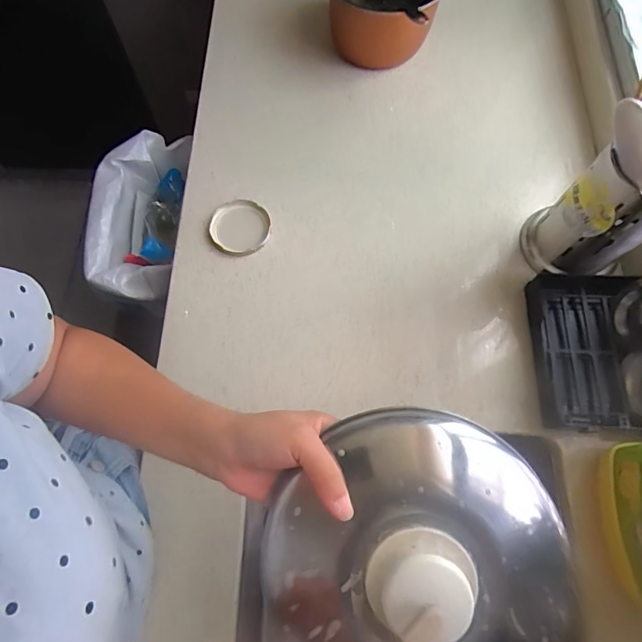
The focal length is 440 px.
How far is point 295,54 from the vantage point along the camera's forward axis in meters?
0.717

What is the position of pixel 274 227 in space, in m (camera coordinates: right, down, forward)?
(-0.065, -0.131, 0.605)

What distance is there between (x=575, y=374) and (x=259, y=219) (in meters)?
0.443

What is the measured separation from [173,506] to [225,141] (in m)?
0.504

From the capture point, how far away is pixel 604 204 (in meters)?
0.477

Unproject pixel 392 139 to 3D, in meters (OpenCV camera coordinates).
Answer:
(0.107, -0.275, 0.671)

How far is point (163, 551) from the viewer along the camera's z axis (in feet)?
1.495

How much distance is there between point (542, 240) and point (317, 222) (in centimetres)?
29.8

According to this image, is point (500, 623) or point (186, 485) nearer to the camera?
point (500, 623)

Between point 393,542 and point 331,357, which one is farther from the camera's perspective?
point 331,357

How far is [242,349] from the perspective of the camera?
546 millimetres

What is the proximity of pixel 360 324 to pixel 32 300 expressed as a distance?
363 mm

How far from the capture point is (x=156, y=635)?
1.372 feet

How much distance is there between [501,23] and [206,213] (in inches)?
26.03

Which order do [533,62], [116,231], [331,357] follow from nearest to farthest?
[331,357] < [116,231] < [533,62]

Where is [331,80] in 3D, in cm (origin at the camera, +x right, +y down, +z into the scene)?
(1.6, -38.7, 70.5)

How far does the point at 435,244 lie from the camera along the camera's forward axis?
0.608 m

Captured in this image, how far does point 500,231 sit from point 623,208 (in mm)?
168

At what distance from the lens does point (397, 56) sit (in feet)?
2.283

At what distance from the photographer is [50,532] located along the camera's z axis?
21.9cm

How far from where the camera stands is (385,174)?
643 mm

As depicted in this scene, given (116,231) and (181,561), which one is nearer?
(181,561)

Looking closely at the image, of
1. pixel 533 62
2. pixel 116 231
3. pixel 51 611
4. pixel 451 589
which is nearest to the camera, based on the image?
pixel 51 611
